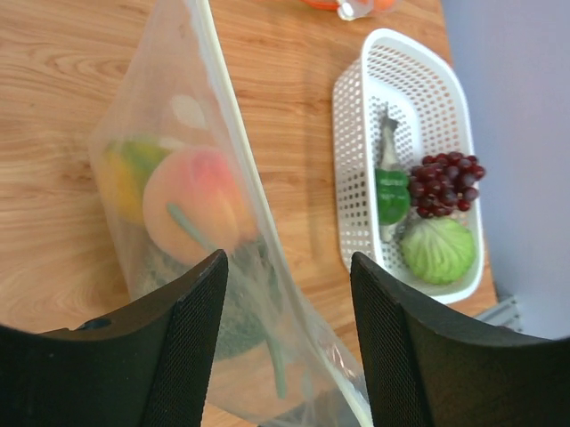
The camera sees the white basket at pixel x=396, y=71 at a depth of 52.4cm.
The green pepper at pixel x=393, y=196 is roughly 3.9cm across.
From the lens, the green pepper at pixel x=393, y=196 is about 39.1cm away.
